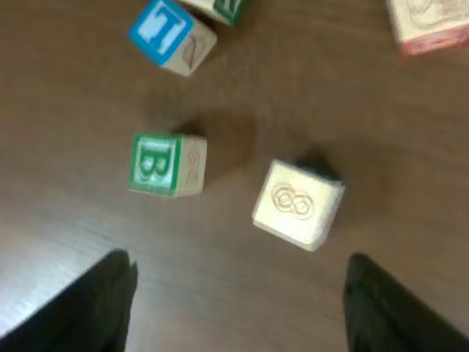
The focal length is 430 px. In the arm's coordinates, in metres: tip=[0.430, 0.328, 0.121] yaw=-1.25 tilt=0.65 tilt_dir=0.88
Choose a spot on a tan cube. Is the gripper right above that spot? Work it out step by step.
Tan cube: pixel (299, 198)
Spot straight below the gripper: (321, 219)
Gap right in the picture ≈ -0.009 m
Gap up in the picture ≈ 0.009 m
Picture right, in the arm's axes = (cos(yaw), sin(yaw)) = (cos(-1.25), sin(-1.25)) = (0.315, -0.949)
Picture up, in the arm's axes = (-sin(yaw), cos(yaw)) = (0.949, 0.315)
Move = gap right × picture right + gap up × picture up = -0.009 × (0.315, -0.949) + 0.009 × (0.949, 0.315) = (0.006, 0.011) m
New position = tip + move = (0.430, 0.328) + (0.006, 0.011) = (0.436, 0.339) m
Length of the move = √(0.006² + 0.011²) = 0.013 m
Lined up (within 0.02 m)? 0.013 < 0.02, so yes
